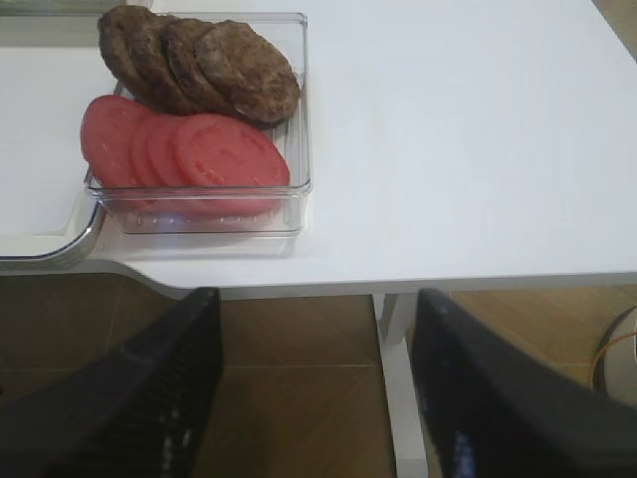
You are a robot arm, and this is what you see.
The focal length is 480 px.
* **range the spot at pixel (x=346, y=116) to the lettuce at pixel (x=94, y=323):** Lettuce not found.
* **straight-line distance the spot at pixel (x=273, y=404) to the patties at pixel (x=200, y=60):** 33 in.
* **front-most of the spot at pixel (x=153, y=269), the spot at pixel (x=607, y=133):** The spot at pixel (x=153, y=269).
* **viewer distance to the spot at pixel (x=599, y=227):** 13 in.
